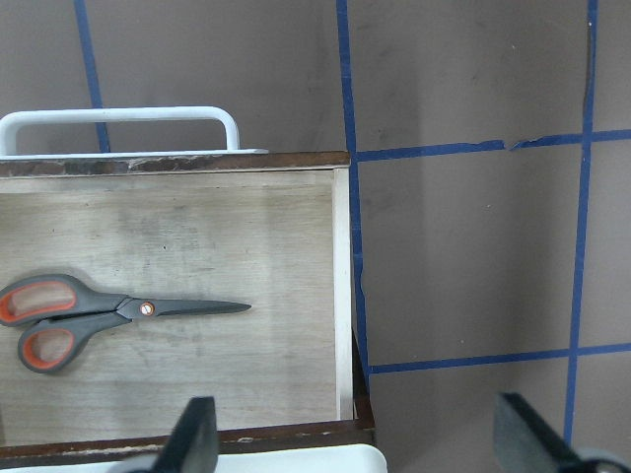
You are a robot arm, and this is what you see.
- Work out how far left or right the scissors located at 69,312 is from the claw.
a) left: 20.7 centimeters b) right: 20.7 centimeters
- a
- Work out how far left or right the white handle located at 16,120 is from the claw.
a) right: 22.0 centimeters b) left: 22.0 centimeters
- b
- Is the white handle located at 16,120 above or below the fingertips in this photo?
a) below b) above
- b
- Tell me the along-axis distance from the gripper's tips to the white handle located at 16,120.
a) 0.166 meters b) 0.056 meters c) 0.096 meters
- a
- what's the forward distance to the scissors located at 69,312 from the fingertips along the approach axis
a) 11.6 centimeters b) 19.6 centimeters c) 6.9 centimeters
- b
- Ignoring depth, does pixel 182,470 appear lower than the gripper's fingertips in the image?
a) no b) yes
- b
